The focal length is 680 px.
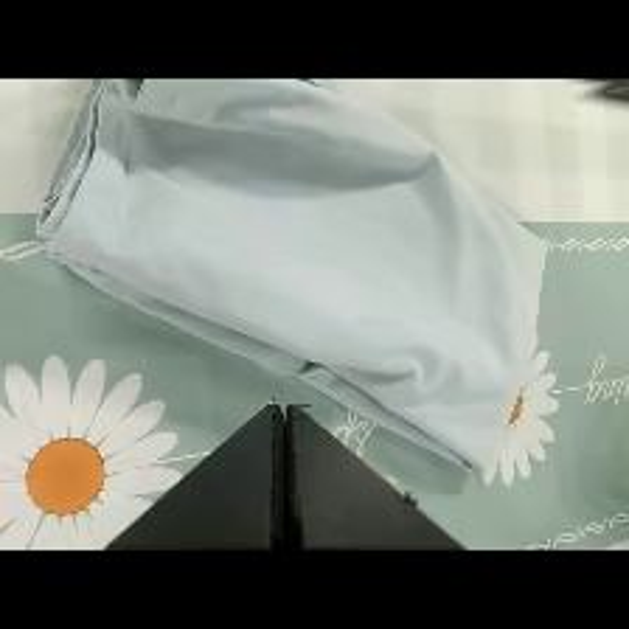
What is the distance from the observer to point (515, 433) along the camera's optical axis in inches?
19.49

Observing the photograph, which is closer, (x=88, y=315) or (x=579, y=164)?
(x=88, y=315)

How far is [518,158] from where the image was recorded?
20.26 inches

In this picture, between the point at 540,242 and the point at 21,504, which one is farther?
the point at 540,242

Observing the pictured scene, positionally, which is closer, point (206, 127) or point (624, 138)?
point (206, 127)

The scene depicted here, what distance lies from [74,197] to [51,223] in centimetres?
1.8

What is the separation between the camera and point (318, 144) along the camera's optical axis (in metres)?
0.393

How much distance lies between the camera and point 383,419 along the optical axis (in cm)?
43.5

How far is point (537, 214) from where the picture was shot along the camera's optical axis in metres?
0.522

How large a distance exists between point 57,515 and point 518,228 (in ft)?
1.187

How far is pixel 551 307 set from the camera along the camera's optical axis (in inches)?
20.62

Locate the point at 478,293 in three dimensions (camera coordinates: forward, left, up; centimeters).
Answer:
(46.5, -12.8, 2.2)

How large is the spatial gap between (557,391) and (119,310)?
345mm

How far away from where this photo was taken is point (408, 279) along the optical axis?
0.444 meters

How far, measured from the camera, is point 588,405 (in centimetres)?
53.9

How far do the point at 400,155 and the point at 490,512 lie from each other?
10.04 inches

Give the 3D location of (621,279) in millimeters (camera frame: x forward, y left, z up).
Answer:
(570, -278, 39)

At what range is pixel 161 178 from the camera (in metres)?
0.369

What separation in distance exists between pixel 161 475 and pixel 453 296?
22.7cm

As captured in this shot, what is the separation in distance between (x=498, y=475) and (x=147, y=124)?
335 mm

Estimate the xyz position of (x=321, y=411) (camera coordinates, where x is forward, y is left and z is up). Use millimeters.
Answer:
(410, -17, -52)
